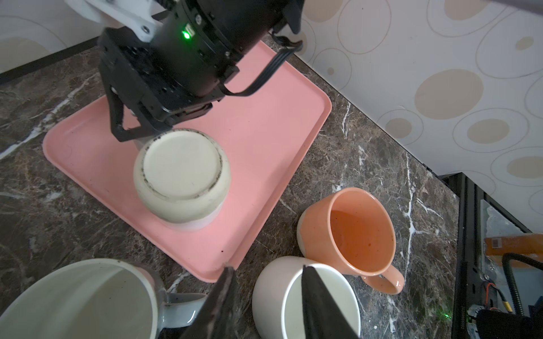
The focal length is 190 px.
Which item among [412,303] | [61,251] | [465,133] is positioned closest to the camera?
[61,251]

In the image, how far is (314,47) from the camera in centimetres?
48.1

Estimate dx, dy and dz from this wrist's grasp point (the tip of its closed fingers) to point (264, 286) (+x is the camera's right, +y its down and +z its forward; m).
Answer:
(-0.005, 0.069, 0.112)

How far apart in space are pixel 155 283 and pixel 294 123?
30.0 cm

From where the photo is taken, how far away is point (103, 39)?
0.131 m

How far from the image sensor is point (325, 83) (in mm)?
433

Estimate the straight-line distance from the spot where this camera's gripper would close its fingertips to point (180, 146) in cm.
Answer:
12.4

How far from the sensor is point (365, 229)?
25.4 centimetres

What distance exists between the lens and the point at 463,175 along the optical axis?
0.471 meters

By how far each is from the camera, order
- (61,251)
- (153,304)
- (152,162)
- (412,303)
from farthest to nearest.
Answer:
(412,303) > (61,251) > (152,162) > (153,304)

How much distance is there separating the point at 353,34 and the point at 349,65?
0.204ft

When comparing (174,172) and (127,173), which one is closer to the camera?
(174,172)

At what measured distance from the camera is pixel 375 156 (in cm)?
39.8

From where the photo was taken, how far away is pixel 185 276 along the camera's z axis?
0.727 feet

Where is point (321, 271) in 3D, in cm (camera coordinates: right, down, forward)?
(5.1, 9.4, 18.8)

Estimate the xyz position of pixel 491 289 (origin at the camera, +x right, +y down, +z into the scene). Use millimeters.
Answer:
(403, 204, 344)

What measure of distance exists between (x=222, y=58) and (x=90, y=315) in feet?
0.850

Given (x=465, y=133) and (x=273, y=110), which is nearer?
(x=273, y=110)

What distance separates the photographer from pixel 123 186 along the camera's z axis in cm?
23.3

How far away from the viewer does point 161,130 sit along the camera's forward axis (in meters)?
0.165

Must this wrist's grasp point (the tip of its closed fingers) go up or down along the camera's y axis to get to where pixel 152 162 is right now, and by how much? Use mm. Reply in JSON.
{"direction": "up", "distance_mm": 56}

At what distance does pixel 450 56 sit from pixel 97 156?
59.3 centimetres

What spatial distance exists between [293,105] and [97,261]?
13.49 inches

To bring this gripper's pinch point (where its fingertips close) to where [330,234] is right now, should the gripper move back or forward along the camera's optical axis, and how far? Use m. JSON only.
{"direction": "forward", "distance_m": 0.099}

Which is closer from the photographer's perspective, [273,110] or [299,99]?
[273,110]

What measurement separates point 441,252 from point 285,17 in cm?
45.8

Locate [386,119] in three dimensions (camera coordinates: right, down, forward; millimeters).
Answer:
(306, -120, 497)
